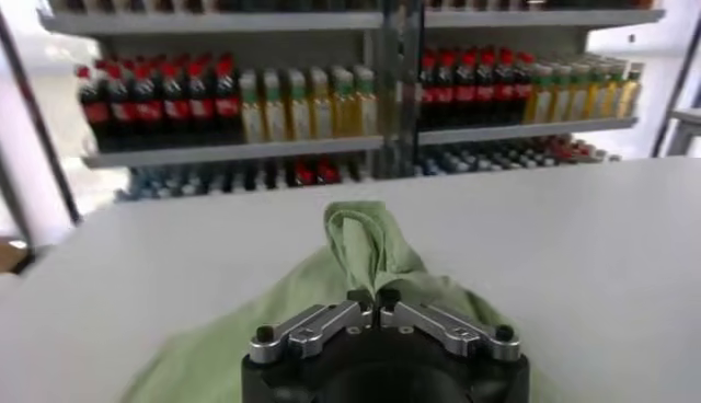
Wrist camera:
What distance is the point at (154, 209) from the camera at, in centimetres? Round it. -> 56 centimetres
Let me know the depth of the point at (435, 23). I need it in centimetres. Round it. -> 106 centimetres
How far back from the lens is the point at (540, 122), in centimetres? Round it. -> 126 centimetres
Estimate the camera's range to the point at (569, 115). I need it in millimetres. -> 1272 millimetres
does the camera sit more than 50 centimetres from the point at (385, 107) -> Yes
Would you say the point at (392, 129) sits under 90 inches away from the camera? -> Yes
